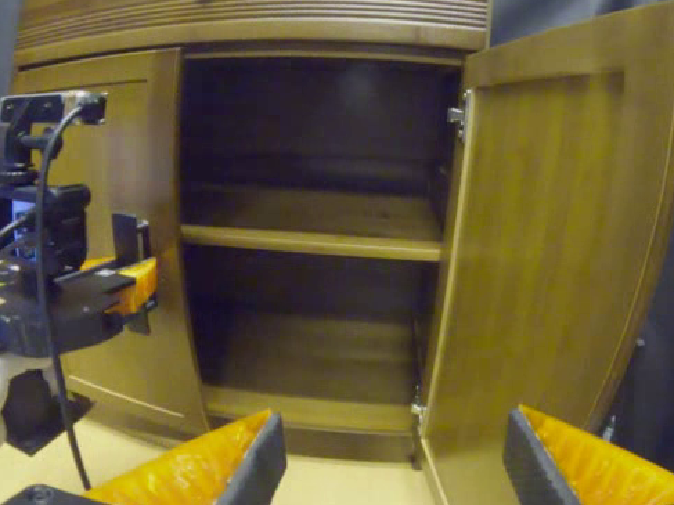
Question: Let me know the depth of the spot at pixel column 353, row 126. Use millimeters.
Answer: The camera is 731 millimeters from the spot at pixel column 353, row 126.

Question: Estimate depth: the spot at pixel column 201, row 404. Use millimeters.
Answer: 548 millimeters, roughly.

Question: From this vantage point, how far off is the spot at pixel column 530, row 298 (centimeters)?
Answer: The spot at pixel column 530, row 298 sits about 24.6 centimeters away.

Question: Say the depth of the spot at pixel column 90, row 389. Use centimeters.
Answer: That's 57.8 centimeters.

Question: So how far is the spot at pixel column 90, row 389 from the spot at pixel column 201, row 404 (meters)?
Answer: Estimated: 0.203 meters.

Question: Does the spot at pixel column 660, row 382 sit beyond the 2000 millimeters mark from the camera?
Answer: No.

